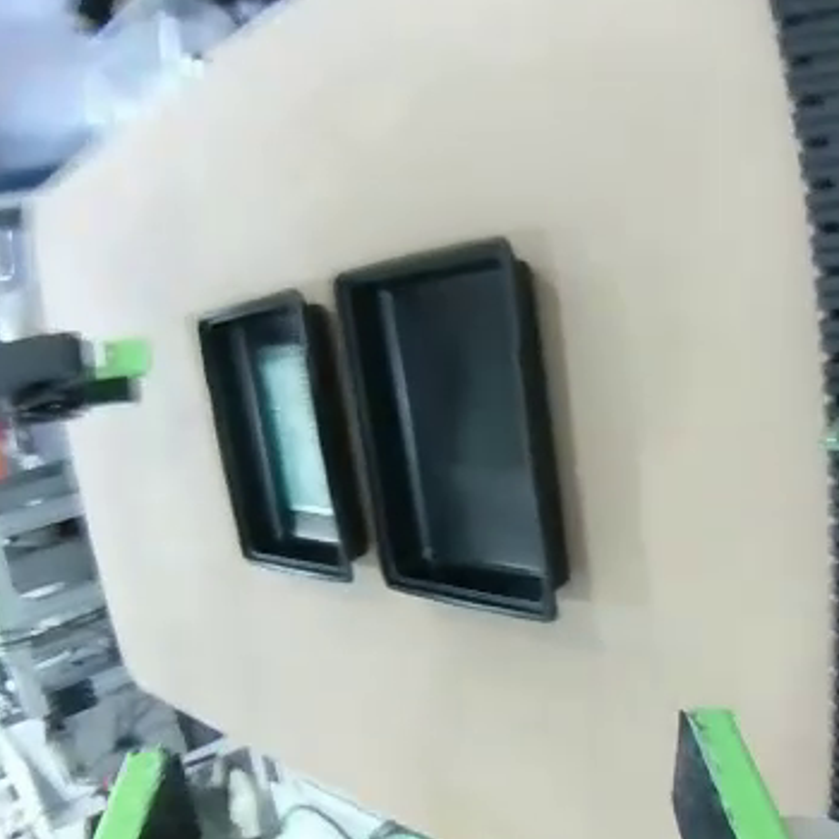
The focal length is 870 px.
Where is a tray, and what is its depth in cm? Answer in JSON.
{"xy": [442, 346], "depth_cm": 46.9}
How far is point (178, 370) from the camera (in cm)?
69.6
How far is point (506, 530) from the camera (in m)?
0.473
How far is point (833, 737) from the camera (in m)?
0.341
